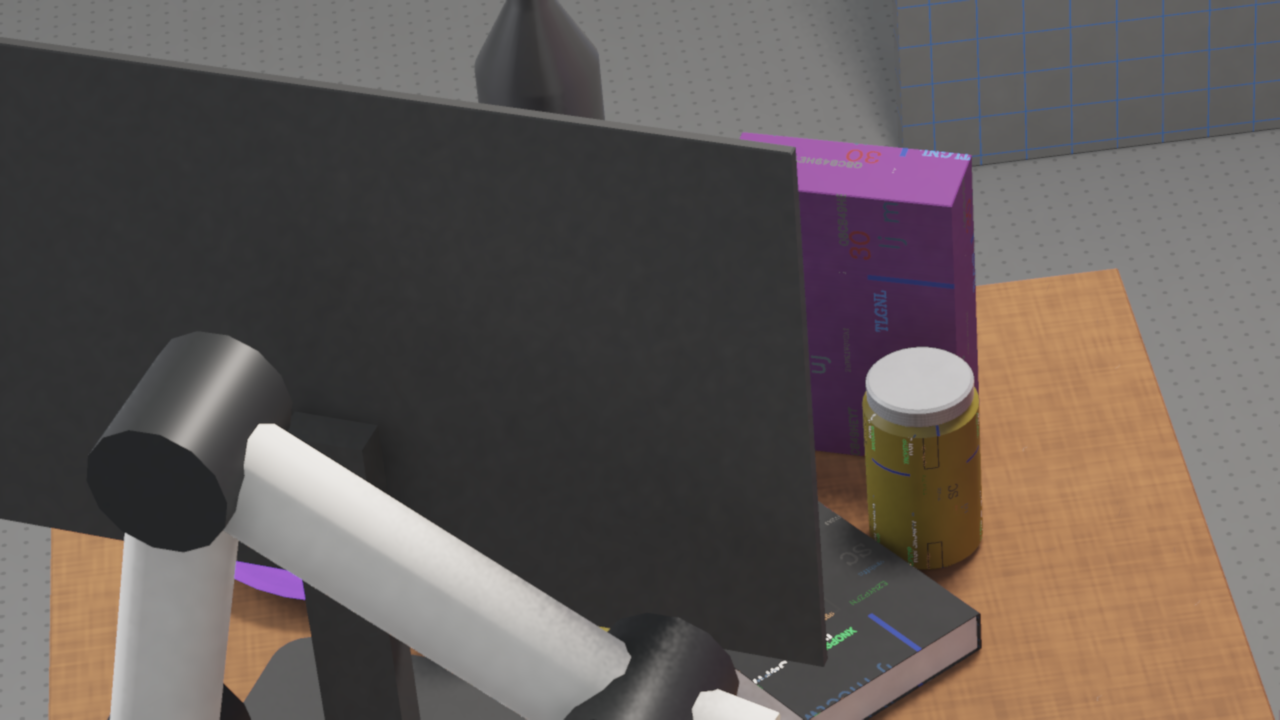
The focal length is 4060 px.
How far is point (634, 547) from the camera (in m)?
2.44
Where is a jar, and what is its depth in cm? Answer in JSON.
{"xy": [923, 457], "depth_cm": 267.0}
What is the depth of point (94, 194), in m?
2.42
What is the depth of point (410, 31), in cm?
453.4
